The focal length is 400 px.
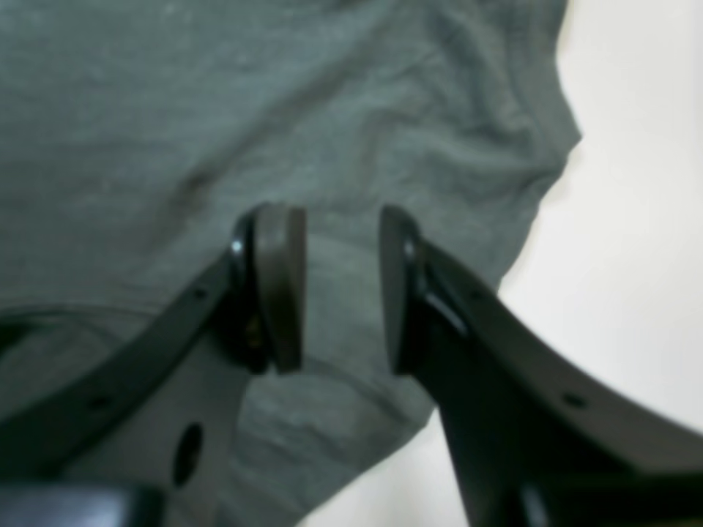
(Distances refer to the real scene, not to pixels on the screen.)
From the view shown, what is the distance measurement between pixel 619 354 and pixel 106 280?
25.6 centimetres

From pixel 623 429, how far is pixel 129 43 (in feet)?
0.76

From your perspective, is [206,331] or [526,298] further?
[526,298]

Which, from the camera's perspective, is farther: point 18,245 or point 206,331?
point 18,245

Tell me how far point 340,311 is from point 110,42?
16.7cm

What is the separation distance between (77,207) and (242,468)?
13.7cm

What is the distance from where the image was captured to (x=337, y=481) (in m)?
0.18

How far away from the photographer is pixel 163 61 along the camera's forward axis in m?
0.19

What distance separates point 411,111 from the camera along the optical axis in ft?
0.68

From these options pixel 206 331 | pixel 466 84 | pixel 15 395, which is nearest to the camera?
pixel 206 331

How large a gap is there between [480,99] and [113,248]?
0.20 meters

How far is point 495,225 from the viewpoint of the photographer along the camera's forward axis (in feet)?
0.68

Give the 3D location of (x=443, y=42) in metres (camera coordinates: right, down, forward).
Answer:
(0.049, -0.118, 0.215)

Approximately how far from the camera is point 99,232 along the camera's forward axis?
0.581 ft

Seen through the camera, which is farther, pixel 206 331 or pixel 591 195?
pixel 591 195

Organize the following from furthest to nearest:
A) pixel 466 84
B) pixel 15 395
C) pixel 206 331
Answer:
pixel 466 84, pixel 15 395, pixel 206 331

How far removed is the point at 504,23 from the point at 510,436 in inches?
9.19

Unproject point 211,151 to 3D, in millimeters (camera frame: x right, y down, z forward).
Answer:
(-66, -53, 187)

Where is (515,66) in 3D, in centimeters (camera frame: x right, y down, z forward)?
(8.9, -10.7, 22.0)

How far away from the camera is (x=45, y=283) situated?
0.17m

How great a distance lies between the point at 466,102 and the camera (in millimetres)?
213

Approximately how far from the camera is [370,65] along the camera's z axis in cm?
20.6

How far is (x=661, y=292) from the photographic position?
0.728ft
